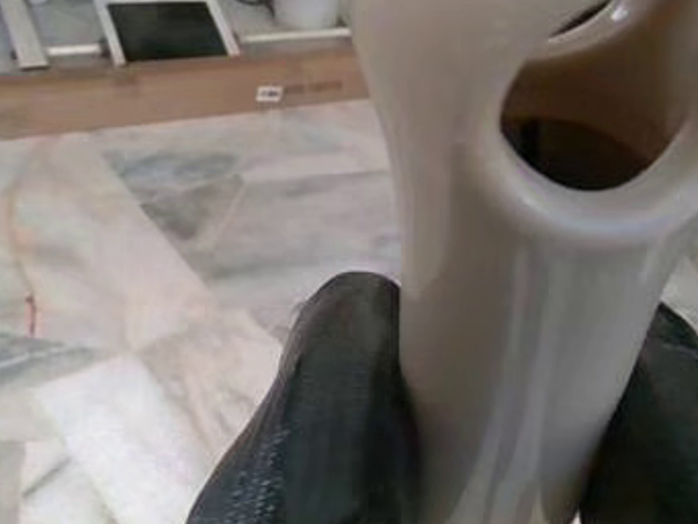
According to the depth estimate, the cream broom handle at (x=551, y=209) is 0.057 m from the camera.
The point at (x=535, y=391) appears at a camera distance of 0.067 m.
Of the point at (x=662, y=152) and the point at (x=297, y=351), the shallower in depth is the point at (x=662, y=152).
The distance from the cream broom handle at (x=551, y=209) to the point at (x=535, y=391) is 0.017 m.
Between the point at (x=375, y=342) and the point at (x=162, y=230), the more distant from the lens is the point at (x=162, y=230).
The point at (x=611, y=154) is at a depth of 0.063 m.
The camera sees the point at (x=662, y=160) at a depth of 0.060 m.
